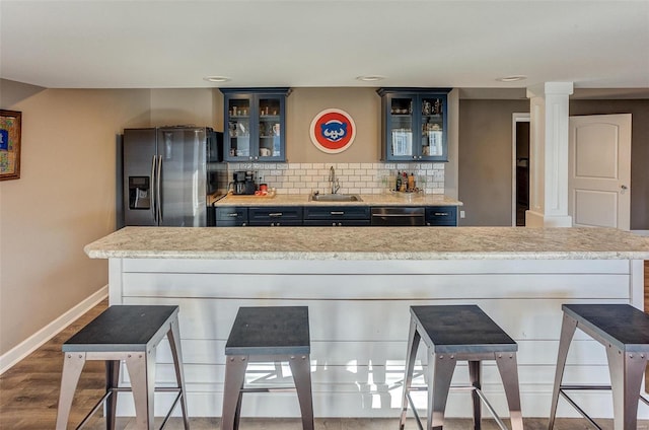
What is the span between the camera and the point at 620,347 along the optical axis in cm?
162

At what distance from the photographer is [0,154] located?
9.38 feet

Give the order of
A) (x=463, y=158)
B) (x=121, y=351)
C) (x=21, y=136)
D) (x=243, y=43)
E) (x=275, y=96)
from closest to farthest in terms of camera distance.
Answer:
(x=121, y=351), (x=243, y=43), (x=21, y=136), (x=275, y=96), (x=463, y=158)

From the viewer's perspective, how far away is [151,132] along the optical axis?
4.34m

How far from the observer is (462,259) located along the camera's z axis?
2.01 metres

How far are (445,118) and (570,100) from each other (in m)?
3.05

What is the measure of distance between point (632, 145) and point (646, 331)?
6340 millimetres

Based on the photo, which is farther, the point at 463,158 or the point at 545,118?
the point at 463,158

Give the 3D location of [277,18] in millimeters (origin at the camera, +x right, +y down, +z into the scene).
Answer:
(-199, -827, 1865)

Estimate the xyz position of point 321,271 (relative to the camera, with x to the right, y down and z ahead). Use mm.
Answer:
(-13, 288, 2268)

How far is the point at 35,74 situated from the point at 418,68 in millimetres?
2464

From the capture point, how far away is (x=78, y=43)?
2.17 metres

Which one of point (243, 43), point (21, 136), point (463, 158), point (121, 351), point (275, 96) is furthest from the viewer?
point (463, 158)

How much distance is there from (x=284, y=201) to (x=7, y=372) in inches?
108

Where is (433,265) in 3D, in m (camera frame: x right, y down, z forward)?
(0.56, 0.26, 2.26)

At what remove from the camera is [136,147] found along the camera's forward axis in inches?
171

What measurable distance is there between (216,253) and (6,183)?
6.30ft

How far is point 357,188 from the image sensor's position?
533 cm

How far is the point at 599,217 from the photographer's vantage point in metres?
6.45

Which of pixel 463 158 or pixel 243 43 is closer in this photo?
pixel 243 43

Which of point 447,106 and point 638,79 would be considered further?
point 447,106

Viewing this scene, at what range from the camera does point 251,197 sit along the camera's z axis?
493 centimetres

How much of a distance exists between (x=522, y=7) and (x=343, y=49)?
92cm
